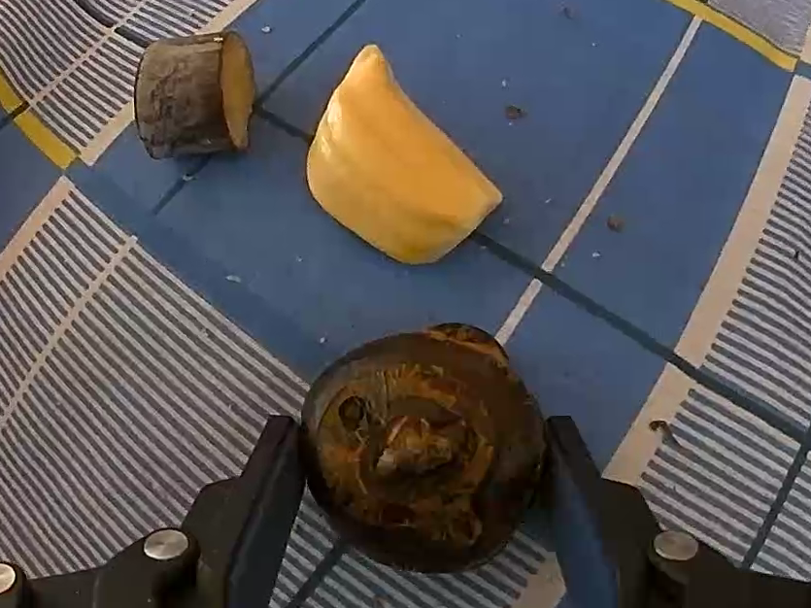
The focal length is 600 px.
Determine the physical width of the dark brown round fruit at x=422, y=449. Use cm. 4.5cm
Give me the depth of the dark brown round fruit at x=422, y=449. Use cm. 9.8cm
